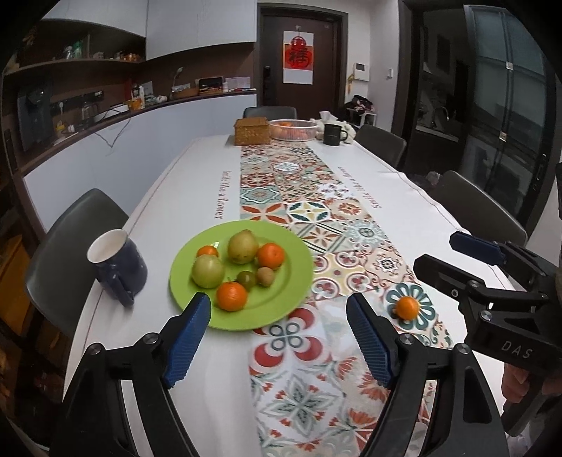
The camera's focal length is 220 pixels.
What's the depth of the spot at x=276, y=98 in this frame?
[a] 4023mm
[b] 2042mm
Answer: [b] 2042mm
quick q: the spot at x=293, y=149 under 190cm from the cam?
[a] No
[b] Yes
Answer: [b] Yes
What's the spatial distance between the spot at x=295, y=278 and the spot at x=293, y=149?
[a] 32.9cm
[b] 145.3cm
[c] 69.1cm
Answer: [c] 69.1cm
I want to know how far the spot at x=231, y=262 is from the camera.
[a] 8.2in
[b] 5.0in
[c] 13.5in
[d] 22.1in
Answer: [c] 13.5in
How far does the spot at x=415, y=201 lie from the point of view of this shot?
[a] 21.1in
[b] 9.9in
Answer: [a] 21.1in
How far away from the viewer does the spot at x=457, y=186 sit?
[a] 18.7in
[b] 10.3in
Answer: [a] 18.7in
